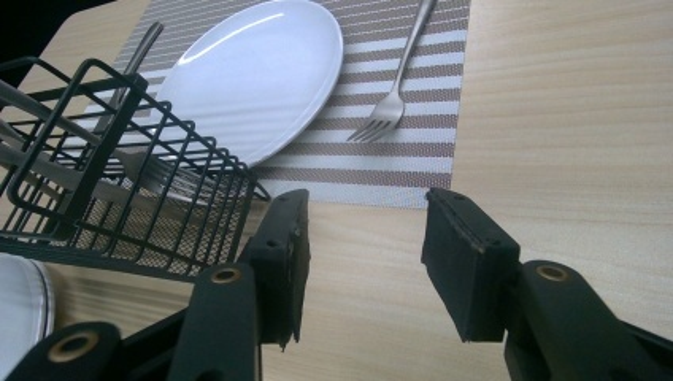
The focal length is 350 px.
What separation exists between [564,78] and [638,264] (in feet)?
0.393

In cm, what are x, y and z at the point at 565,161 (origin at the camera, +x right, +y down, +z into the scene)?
(13.2, -1.7, 19.6)

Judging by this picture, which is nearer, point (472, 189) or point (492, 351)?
point (492, 351)

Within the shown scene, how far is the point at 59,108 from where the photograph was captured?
0.127 m

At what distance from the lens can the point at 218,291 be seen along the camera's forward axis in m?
0.065

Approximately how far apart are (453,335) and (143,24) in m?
0.538

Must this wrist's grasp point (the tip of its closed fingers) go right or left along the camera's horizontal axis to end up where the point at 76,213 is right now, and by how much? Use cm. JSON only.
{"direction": "left", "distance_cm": 11.0}

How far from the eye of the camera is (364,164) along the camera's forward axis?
24.4 cm

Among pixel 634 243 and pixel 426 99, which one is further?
pixel 426 99

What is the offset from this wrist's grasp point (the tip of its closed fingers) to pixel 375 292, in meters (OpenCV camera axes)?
(0.014, 0.053, 0.091)

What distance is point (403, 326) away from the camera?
0.190 m

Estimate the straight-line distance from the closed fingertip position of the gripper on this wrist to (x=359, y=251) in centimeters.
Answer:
11.0

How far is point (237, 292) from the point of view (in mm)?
65

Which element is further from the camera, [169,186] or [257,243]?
[169,186]

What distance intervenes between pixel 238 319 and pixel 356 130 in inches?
8.44

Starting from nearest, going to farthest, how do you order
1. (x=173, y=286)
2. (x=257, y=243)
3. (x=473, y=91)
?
(x=257, y=243)
(x=473, y=91)
(x=173, y=286)

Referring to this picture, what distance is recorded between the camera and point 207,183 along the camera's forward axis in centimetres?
24.0

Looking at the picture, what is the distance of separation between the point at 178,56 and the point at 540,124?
1.258 feet

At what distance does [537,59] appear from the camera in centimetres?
23.1

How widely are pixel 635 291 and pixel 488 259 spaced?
14.5 cm

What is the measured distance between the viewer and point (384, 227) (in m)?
0.218

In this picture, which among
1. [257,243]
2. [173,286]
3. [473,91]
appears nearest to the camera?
[257,243]

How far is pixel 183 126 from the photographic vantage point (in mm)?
177

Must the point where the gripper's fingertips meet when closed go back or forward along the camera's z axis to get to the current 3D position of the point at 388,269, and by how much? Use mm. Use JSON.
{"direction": "forward", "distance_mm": 94}

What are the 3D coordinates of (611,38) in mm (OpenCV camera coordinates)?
(176, -97, 218)

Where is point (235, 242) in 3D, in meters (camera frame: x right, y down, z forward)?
(-0.066, 0.034, 0.228)

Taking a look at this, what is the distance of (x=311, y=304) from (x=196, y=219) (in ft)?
0.370
